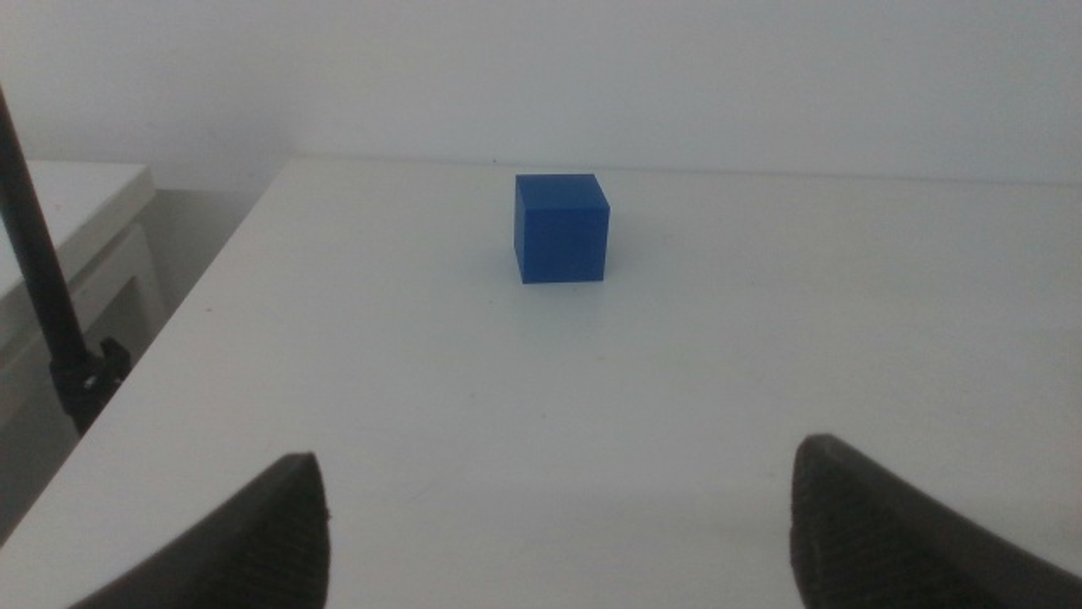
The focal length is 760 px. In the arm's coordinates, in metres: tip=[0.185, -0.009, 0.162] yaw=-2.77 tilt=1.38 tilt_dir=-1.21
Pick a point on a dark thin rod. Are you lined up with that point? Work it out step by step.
Dark thin rod: at (24, 220)
Going straight down, the gripper lands: below the image
Error right in the image ≈ -0.279 m
Error up in the image ≈ 0.294 m
Image right, in the arm's axes = (cos(yaw), sin(yaw)) = (cos(-2.77), sin(-2.77)) = (-0.932, -0.363)
Image up, in the arm's axes = (-sin(yaw), cos(yaw)) = (0.363, -0.932)
Move = error right × image right + error up × image up = -0.279 × (-0.932, -0.363) + 0.294 × (0.363, -0.932) = (0.367, -0.173) m
Target = tip + move = (0.185, -0.009) + (0.367, -0.173) = (0.552, -0.182) m
Distance to move = √(0.367² + (-0.173)²) = 0.406 m
Lined up (within 0.02 m)? 0.406 ≥ 0.02, so no
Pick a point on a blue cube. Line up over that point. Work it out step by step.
Blue cube: at (562, 205)
Going straight down, the gripper lands: below the image
Error right in the image ≈ 0.014 m
Error up in the image ≈ 0.324 m
Image right, in the arm's axes = (cos(yaw), sin(yaw)) = (cos(-2.77), sin(-2.77)) = (-0.932, -0.363)
Image up, in the arm's axes = (-sin(yaw), cos(yaw)) = (0.363, -0.932)
Move = error right × image right + error up × image up = 0.014 × (-0.932, -0.363) + 0.324 × (0.363, -0.932) = (0.105, -0.307) m
Target = tip + move = (0.185, -0.009) + (0.105, -0.307) = (0.290, -0.316) m
Distance to move = √(0.105² + (-0.307)²) = 0.324 m
Lined up before the move (within 0.02 m)? 0.324 ≥ 0.02, so no
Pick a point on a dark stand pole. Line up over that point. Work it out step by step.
Dark stand pole: at (88, 374)
Going straight down, the gripper lands: below the image
Error right in the image ≈ -0.269 m
Error up in the image ≈ 0.293 m
Image right, in the arm's axes = (cos(yaw), sin(yaw)) = (cos(-2.77), sin(-2.77)) = (-0.932, -0.363)
Image up, in the arm's axes = (-sin(yaw), cos(yaw)) = (0.363, -0.932)
Move = error right × image right + error up × image up = -0.269 × (-0.932, -0.363) + 0.293 × (0.363, -0.932) = (0.357, -0.175) m
Target = tip + move = (0.185, -0.009) + (0.357, -0.175) = (0.542, -0.184) m
Distance to move = √(0.357² + (-0.175)²) = 0.398 m
Lined up before the move (within 0.02 m)? 0.398 ≥ 0.02, so no
